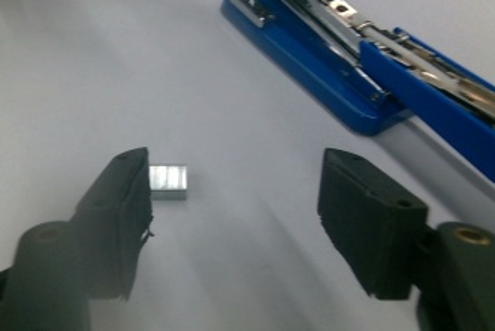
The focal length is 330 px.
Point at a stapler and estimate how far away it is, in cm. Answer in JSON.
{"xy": [382, 80], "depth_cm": 14.7}
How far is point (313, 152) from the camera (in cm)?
15.1
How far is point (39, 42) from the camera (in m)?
0.20
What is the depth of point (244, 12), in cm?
19.7
